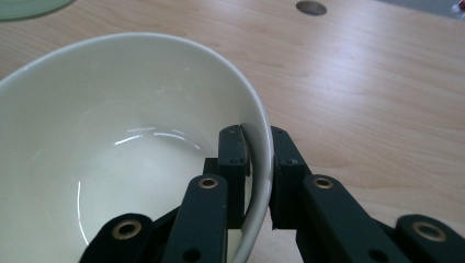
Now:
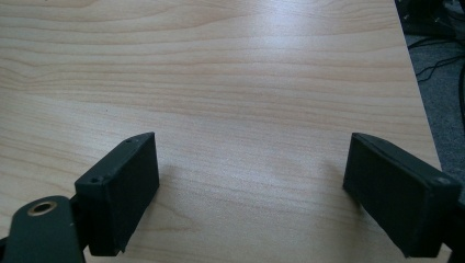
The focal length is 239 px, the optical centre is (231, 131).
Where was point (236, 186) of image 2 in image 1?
out of view
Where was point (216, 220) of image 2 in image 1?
out of view
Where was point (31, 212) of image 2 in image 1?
on the gripper
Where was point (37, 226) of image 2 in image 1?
on the gripper
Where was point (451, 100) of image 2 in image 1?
out of view
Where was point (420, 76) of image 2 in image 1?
out of view
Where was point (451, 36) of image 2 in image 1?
out of view
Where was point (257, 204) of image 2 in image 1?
out of view
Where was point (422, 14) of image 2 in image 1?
out of view
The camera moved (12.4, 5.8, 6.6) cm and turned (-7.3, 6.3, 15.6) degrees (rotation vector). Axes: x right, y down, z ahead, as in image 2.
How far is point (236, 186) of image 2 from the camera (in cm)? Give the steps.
In image 1: out of view, so can't triangulate
Depth by eye ≈ 10.3 cm
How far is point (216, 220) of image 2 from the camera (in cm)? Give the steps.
In image 1: out of view, so can't triangulate
Depth by eye ≈ 9.6 cm
